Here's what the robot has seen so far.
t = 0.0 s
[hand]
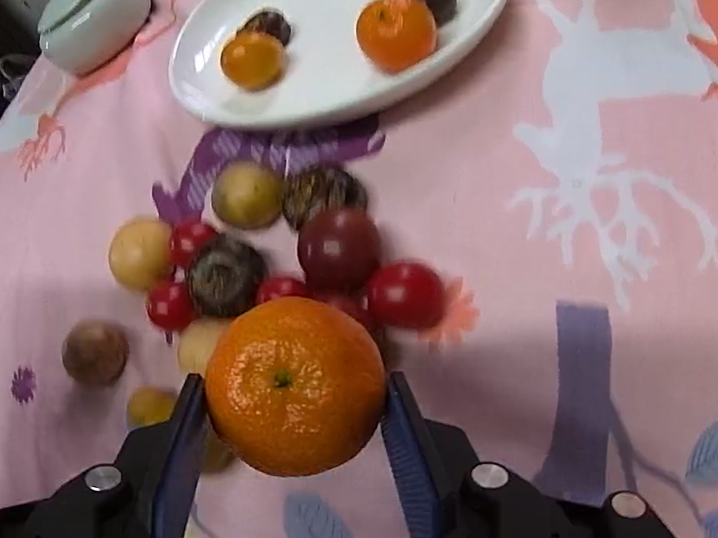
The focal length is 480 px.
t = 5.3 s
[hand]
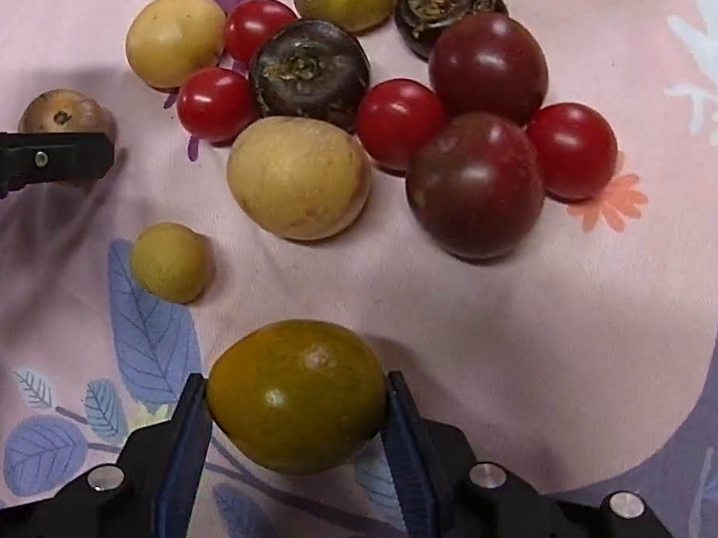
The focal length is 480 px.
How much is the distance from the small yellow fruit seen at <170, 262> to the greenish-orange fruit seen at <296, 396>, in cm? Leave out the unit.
6.9
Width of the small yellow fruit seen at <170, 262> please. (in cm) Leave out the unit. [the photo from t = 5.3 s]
2.9
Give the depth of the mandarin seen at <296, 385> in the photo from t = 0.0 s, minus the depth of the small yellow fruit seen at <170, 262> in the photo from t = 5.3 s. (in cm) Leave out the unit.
-4.5
